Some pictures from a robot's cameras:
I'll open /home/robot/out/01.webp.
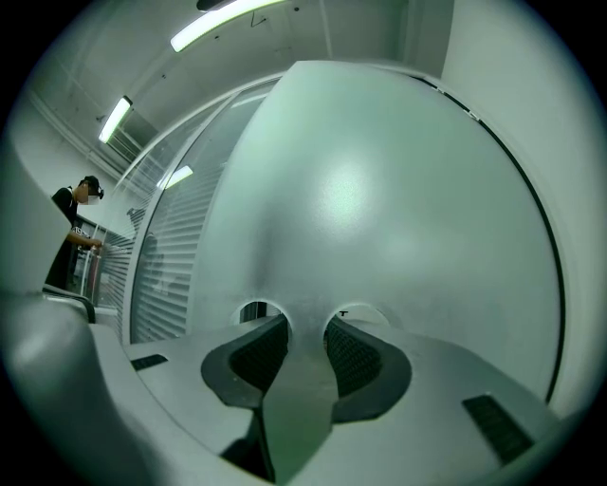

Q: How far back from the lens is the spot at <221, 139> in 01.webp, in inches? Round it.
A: About 16 inches from the camera.
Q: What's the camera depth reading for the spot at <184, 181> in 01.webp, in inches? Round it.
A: 14 inches, roughly.
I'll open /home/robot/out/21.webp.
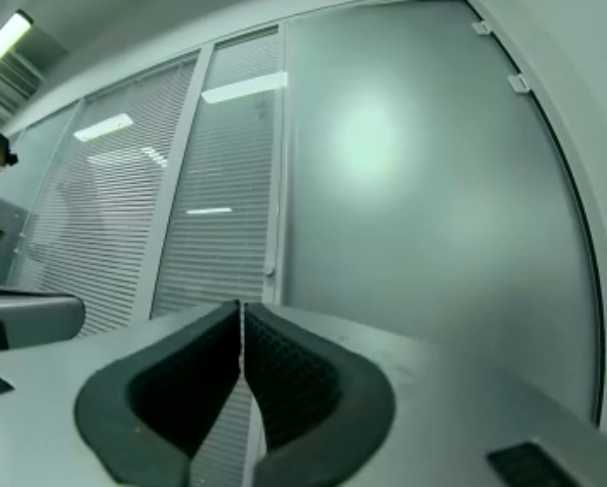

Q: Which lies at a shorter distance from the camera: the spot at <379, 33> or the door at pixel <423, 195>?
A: the door at pixel <423, 195>
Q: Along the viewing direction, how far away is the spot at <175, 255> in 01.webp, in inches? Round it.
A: That's 10 inches.
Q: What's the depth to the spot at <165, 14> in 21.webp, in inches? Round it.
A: Estimated at 54 inches.
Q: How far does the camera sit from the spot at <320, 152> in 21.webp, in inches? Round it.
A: 31 inches.
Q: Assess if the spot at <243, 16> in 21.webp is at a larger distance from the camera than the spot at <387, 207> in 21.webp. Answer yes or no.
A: Yes.
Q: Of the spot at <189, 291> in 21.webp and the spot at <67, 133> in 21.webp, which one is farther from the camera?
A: I think the spot at <67, 133> in 21.webp.
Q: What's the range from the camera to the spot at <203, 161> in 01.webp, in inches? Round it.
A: That's 15 inches.
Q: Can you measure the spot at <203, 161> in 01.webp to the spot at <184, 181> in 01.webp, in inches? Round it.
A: 3 inches or so.
